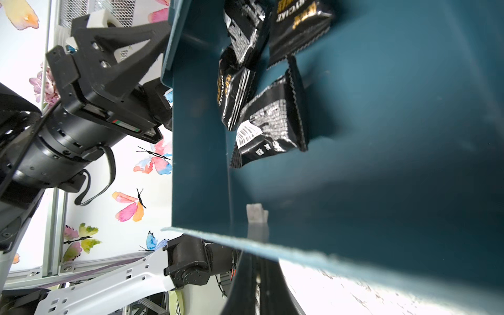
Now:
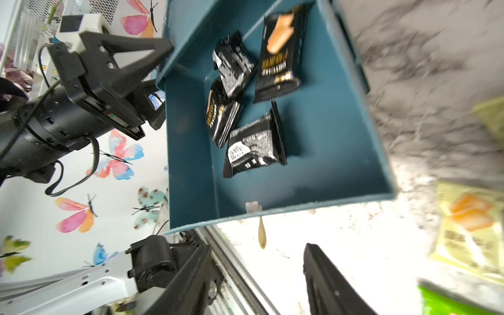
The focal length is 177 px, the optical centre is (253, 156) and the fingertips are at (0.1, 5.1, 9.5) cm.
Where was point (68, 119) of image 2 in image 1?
[78, 130]
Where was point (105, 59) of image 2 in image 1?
[98, 58]
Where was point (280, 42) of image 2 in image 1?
out of view
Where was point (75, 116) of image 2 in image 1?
[84, 127]
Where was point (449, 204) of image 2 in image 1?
out of view
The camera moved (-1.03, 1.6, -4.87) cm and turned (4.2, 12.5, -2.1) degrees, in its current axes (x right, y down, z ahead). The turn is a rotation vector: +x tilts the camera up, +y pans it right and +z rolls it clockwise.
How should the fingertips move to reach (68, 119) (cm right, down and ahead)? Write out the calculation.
Same point in image 1: (78, 130)
Lens distortion: small
Without the rotation = (78, 130) rotated by (-4.2, -12.5, 2.1) degrees = (-17, 128)
Shift in x = -17 - 68 = -85 px
Pixels from centre = -17 - 253 = -270 px
Depth = (focal length · move right - pixels from centre · move ahead) / shift = (177 · (-1.03) - (-270) · (-4.87)) / (-85) = (-182.31 - 1314.9) / (-85) = -1497.21 / (-85) = 17.6 cm
Right of the camera ≈ -18.5 cm
Down from the camera ≈ -3.4 cm
From the fingertips = (right, down, depth) - fingertips = (-18.5, -3.4, 17.6) - (0.1, 5.1, 9.5) = (-18.6, -8.5, 8.1) cm
Is that point where the fingertips would close? no
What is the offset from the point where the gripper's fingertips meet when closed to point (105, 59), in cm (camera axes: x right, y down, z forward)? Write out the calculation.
Same point in image 1: (98, 58)
Lens distortion: small
Without the rotation = (98, 58) rotated by (-4.2, -12.5, 2.1) degrees = (27, 44)
Shift in x = 27 - 105 = -78 px
Pixels from centre = 27 - 253 = -226 px
Depth = (focal length · move right - pixels from centre · move ahead) / shift = (177 · (-1.03) - (-226) · (-4.87)) / (-78) = (-182.31 - 1100.62) / (-78) = -1282.93 / (-78) = 16.4 cm
Right of the camera ≈ -13.8 cm
Down from the camera ≈ -8.4 cm
From the fingertips = (right, down, depth) - fingertips = (-13.8, -8.4, 16.4) - (0.1, 5.1, 9.5) = (-13.9, -13.5, 6.9) cm
Is that point where the fingertips would close? no
